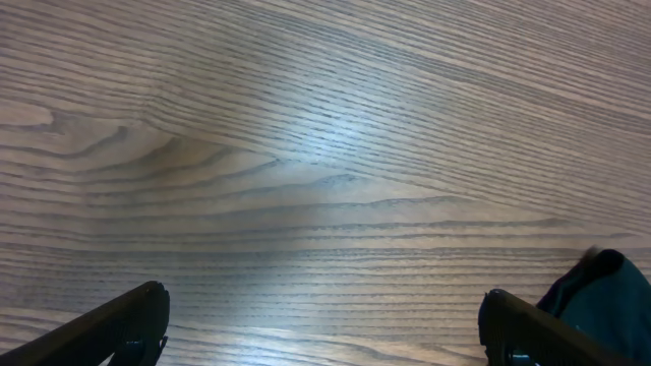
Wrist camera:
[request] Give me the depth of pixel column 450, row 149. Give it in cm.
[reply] Depth: 24.1cm.
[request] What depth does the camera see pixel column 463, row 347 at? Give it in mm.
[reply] Its depth is about 267mm.
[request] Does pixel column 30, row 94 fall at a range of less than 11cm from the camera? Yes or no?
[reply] no
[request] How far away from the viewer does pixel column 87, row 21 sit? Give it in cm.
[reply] Roughly 18.8cm from the viewpoint.
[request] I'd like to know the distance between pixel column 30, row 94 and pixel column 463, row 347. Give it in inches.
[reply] Looks like 13.6in.
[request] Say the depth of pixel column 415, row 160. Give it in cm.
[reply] About 23.7cm from the camera.
